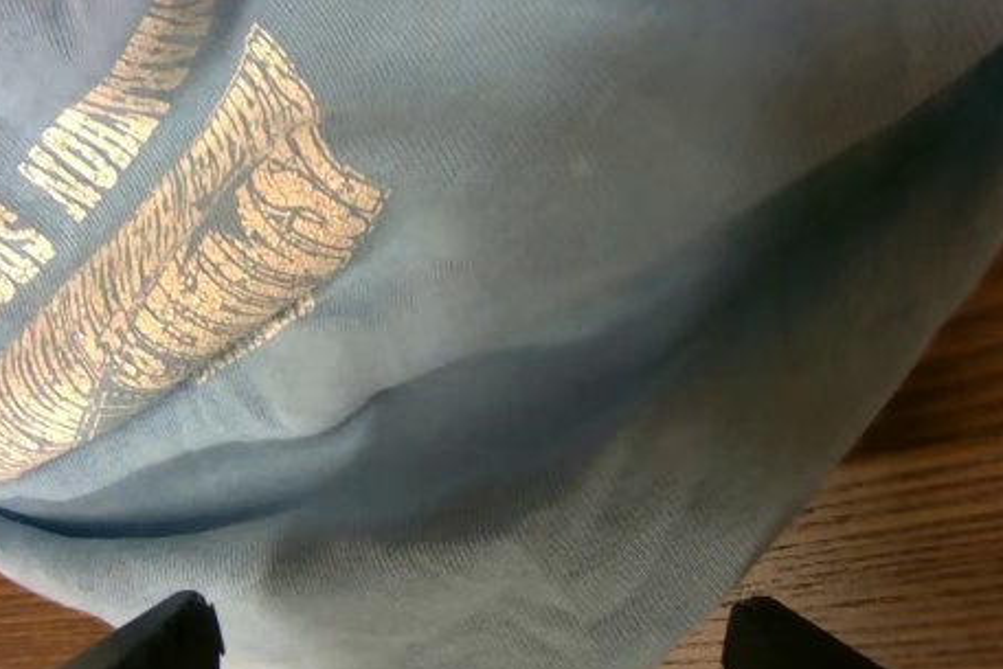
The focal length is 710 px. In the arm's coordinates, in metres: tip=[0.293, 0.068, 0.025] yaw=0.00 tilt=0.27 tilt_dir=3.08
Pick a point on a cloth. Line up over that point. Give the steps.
Cloth: pixel (372, 305)
Going straight down, the gripper lands at: (524, 490)
Offset right in the image: about -0.020 m
Offset up in the image: about 0.038 m
Image right, in the arm's axes = (cos(yaw), sin(yaw)) = (cos(0.00), sin(0.00)) = (1.000, 0.000)
Image up, in the arm's axes = (-sin(yaw), cos(yaw)) = (0.000, 1.000)
Move = offset right * image right + offset up * image up = -0.020 * (1.000, 0.000) + 0.038 * (0.000, 1.000) = (-0.020, 0.038) m
Goal = tip + move = (0.293, 0.068) + (-0.020, 0.038) = (0.273, 0.106) m
Distance to move = sqrt((-0.020)^2 + 0.038^2) = 0.043 m
Lined up before moving (within 0.02 m)? 0.043 >= 0.02, so no
